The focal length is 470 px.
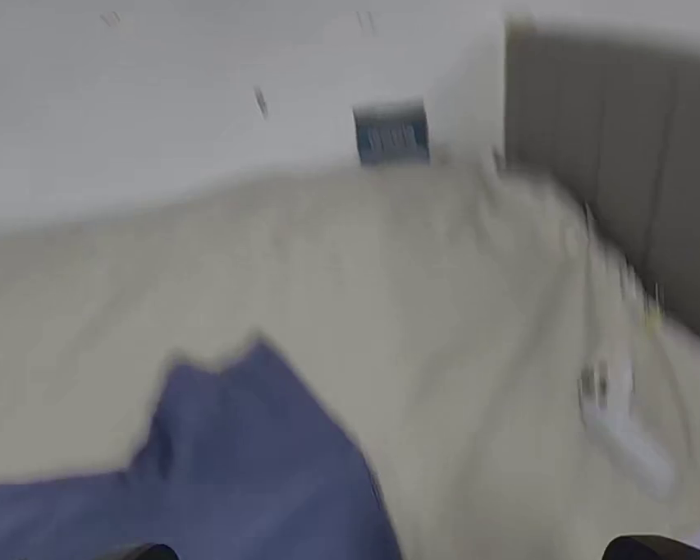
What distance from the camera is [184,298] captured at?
69.4 centimetres

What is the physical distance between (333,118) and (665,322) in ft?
2.95

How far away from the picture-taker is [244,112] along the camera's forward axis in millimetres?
1104

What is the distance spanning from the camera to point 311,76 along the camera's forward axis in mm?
1074

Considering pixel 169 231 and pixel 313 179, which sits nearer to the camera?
pixel 169 231

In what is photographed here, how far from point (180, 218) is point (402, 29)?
0.68 metres

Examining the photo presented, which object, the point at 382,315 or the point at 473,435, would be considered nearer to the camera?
the point at 473,435

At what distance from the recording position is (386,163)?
1181mm

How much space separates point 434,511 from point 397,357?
0.20 m

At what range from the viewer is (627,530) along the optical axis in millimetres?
293

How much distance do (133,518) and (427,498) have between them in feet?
0.88

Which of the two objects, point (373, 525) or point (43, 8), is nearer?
point (373, 525)

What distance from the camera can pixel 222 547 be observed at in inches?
12.99

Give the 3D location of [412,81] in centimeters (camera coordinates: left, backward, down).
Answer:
(-14.4, -108.8, -49.2)

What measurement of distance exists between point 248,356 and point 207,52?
837 millimetres

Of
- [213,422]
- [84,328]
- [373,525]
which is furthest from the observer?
[84,328]

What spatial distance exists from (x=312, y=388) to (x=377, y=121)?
82.9 cm

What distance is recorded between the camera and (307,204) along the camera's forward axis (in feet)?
3.25

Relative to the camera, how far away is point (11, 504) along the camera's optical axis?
1.214 ft

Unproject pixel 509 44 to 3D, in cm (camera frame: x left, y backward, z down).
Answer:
(-35.4, -96.2, -55.5)

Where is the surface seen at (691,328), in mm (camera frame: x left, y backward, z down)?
(-375, -421, 46)

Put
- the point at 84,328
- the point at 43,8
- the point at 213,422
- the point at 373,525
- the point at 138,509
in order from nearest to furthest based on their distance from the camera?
the point at 373,525 → the point at 138,509 → the point at 213,422 → the point at 84,328 → the point at 43,8

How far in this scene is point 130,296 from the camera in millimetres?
730
